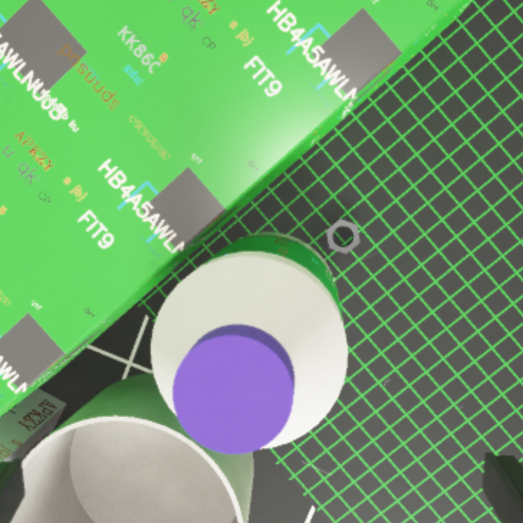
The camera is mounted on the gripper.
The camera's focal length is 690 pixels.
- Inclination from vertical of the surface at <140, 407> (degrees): 2
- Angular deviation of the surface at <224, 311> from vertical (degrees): 33
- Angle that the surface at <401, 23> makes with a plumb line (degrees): 90
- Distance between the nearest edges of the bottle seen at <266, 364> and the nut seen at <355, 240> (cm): 0.5
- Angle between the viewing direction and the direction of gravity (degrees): 8
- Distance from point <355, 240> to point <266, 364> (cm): 12.6
